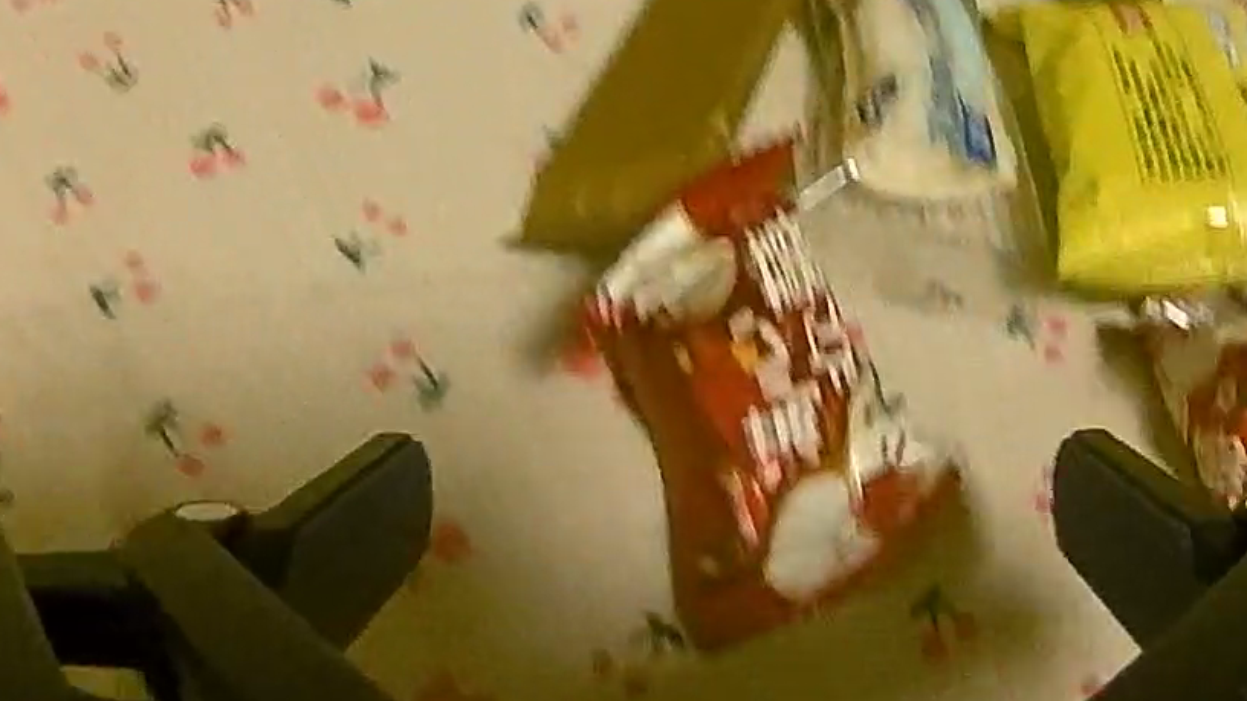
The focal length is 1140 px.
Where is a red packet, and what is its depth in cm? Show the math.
Position in the image: (796, 472)
Opposite edges: (649, 225), (843, 589)
Size in pixels = sqrt((843 - 649)^2 + (589 - 225)^2) = 412 px
Physical size ≈ 6.1 cm
Distance from the camera = focal length * physical size / size in pixels = 1140 * 6.1 / 412 = 16.9 cm
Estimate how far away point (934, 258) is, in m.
0.21
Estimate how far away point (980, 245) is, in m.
0.22
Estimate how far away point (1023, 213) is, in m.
0.22
